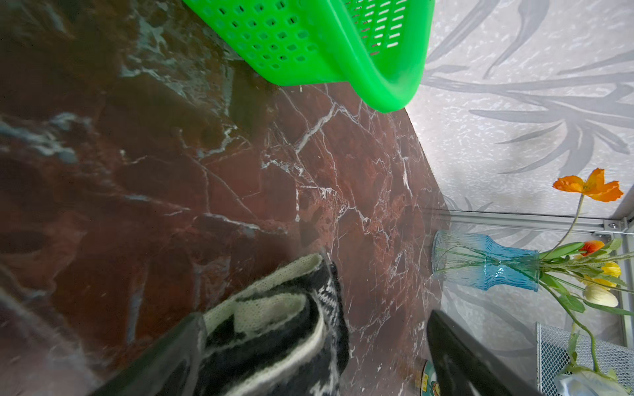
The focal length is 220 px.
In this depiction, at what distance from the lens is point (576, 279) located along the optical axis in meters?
0.44

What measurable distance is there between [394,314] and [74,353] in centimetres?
39.5

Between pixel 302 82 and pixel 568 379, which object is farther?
pixel 568 379

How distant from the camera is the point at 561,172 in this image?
487mm

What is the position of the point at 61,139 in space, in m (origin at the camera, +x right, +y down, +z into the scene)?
(-0.107, -0.023, 0.093)

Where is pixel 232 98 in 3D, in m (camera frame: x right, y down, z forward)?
(-0.057, -0.063, 0.152)

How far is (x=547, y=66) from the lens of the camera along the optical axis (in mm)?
314

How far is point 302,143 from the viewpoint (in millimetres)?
204

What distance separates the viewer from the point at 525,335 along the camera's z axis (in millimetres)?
601

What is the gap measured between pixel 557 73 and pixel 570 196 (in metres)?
0.40

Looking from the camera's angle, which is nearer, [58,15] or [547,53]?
[58,15]

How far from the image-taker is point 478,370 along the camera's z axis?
0.214ft

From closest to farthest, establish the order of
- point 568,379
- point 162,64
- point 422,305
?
point 162,64 → point 568,379 → point 422,305

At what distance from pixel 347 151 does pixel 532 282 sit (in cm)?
50.7

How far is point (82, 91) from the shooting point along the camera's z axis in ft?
0.32

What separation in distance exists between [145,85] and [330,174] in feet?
0.54

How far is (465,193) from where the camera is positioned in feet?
2.24
